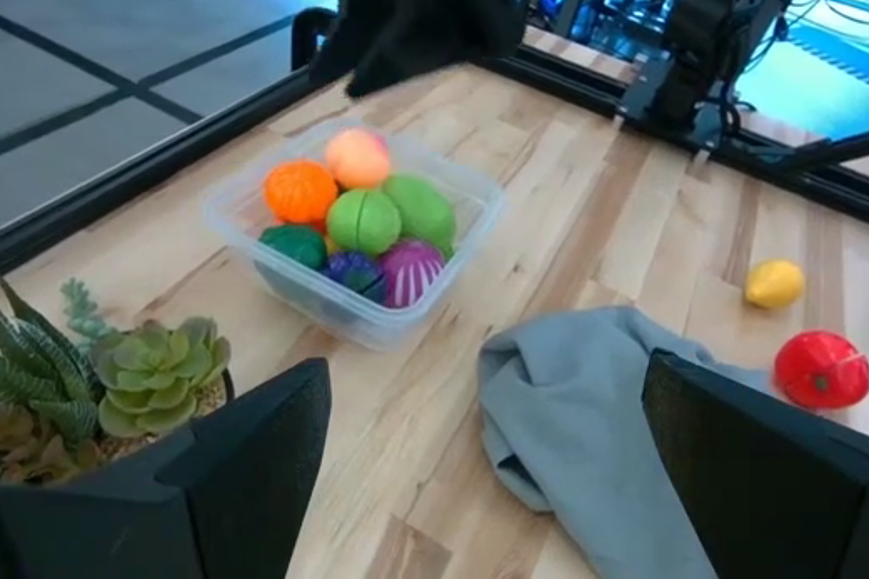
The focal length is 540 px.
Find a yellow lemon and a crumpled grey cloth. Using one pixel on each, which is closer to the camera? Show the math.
Yellow lemon: at (776, 282), depth ≈ 45.9 cm
Crumpled grey cloth: at (612, 402), depth ≈ 33.2 cm
Compare the depths: 33.2 < 45.9
Closer: crumpled grey cloth
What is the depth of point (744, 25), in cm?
54.5
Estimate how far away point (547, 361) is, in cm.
34.2
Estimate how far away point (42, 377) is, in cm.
23.3
